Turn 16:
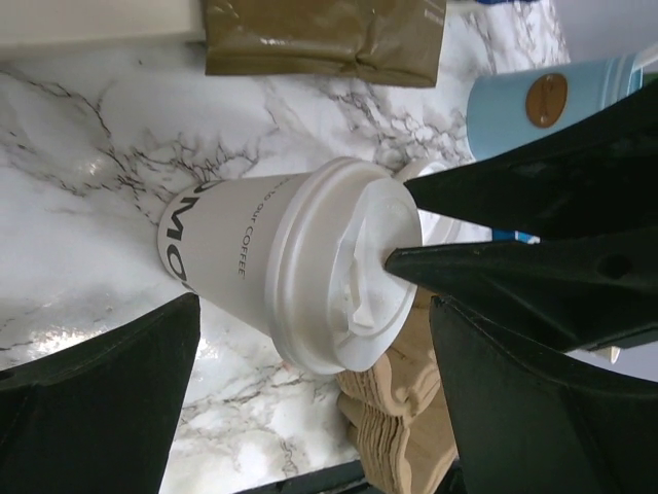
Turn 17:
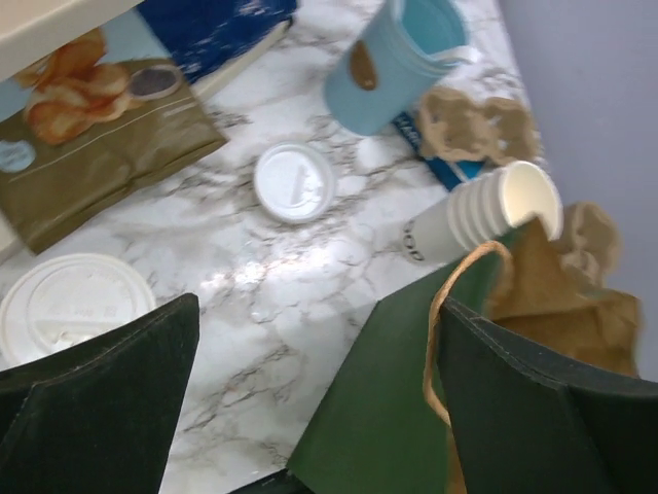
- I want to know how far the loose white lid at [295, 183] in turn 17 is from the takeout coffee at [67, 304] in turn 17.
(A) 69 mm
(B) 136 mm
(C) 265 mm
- C
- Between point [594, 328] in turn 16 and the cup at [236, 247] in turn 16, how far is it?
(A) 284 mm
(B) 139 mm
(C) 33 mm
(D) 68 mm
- B
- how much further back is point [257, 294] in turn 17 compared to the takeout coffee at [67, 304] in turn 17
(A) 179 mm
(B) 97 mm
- A
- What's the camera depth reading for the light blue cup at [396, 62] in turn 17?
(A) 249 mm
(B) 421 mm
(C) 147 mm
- B
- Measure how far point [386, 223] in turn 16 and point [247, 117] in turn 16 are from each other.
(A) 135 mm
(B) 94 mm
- A
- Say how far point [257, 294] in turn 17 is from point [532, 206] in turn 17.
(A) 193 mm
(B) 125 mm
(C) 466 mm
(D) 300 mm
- D
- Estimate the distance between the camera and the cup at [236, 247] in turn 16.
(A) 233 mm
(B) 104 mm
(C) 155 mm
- C
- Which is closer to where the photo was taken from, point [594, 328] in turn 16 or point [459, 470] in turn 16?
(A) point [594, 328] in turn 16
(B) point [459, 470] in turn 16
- A
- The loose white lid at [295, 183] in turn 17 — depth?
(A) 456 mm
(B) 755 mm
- A
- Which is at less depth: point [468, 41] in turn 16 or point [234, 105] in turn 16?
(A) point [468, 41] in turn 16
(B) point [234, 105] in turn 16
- B
